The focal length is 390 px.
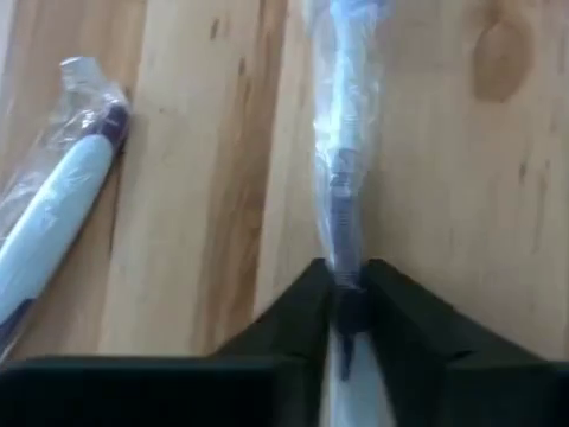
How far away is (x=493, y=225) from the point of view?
0.070 meters

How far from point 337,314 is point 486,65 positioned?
0.188 ft

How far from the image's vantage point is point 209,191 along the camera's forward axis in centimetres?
8.3

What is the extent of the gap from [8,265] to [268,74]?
6.1cm

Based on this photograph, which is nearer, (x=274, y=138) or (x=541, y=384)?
(x=541, y=384)

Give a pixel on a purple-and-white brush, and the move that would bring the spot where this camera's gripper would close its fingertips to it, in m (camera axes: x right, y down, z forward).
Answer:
(44,237), offset (-0.063, -0.015, -0.034)

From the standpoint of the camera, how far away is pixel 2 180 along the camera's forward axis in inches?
3.35

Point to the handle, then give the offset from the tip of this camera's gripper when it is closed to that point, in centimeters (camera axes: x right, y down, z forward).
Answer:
[339, 242], offset (-0.8, -1.4, -3.5)

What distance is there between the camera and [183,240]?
8.3cm

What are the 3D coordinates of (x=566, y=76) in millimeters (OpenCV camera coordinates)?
(54, -26, 69)

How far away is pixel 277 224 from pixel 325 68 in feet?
0.106

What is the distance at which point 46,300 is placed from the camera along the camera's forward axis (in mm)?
82

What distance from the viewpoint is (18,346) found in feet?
0.264

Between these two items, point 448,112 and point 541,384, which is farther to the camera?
point 448,112

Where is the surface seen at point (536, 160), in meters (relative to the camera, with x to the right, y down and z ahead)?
(0.048, -0.010, 0.070)

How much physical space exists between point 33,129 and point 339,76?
6.5cm

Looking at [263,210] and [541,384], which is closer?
[541,384]

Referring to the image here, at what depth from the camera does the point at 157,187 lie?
84 mm

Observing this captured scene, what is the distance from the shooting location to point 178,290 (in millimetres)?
82
